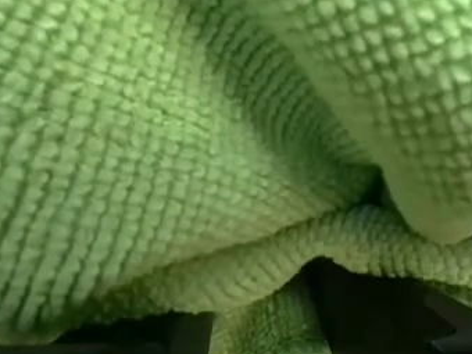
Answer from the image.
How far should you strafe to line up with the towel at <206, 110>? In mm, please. 14 mm left.
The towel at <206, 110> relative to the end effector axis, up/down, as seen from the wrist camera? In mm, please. 41 mm up.
